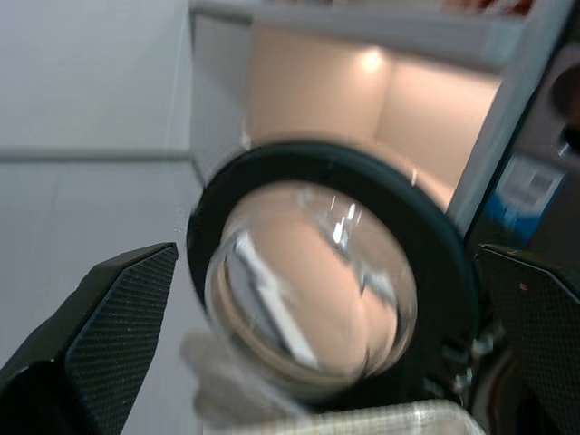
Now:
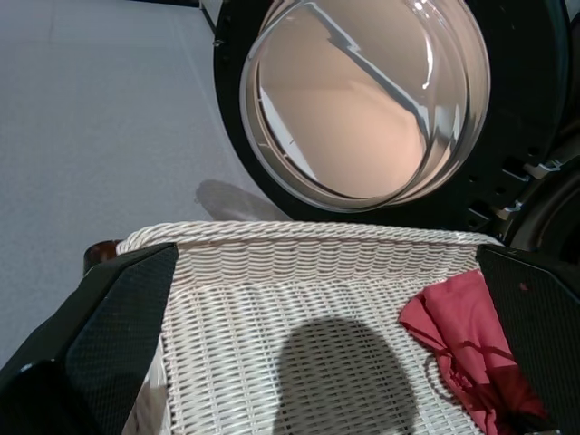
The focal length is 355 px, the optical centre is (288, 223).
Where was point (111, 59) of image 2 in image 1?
[109, 219]
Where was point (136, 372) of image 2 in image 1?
on the gripper
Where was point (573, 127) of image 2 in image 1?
[493, 309]
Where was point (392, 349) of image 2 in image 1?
out of view
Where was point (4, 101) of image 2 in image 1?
[7, 273]
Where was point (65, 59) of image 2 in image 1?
[67, 224]
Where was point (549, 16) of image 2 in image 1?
[442, 240]
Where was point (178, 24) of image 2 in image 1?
[171, 180]
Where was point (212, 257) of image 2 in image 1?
out of view
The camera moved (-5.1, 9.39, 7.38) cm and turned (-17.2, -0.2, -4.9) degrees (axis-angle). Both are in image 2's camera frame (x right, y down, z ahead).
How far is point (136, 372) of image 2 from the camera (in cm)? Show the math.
In image 1: it moves with the camera, so can't triangulate
Depth: about 8.3 cm
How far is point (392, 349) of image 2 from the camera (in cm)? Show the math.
In image 1: out of view, so can't triangulate
Depth: about 33.9 cm
